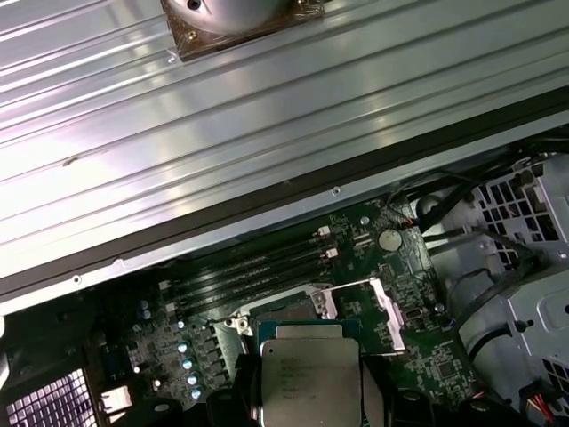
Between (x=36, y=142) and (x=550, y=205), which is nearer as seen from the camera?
(x=550, y=205)

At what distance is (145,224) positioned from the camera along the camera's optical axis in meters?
0.358

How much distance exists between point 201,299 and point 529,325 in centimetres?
25.2

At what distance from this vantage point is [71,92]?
374mm

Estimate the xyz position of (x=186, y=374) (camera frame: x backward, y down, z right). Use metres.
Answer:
(-0.311, 0.139, -0.088)

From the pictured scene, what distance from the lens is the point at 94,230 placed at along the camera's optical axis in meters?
0.359

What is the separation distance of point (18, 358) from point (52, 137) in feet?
0.840

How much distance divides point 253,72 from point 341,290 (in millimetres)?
240

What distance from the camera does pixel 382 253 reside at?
1.045 feet

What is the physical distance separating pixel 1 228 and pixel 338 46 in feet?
1.310

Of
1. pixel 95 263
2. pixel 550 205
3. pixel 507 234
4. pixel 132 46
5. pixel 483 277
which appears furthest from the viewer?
pixel 132 46

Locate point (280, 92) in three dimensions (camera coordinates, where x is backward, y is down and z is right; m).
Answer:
(-0.366, -0.131, -0.004)

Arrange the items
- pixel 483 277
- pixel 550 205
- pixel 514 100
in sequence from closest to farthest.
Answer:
pixel 550 205, pixel 483 277, pixel 514 100

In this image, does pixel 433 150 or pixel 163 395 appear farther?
pixel 163 395

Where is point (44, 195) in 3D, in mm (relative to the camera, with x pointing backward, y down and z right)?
(-364, -24, -250)

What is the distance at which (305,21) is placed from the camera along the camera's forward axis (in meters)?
0.368

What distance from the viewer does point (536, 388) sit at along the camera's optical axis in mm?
266

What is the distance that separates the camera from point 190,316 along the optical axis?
1.040 ft

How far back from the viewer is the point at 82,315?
0.260 m

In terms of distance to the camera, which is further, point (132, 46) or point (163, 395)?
point (132, 46)

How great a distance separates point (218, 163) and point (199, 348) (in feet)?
0.590

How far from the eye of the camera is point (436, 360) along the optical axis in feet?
1.005

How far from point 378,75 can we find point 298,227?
0.183m
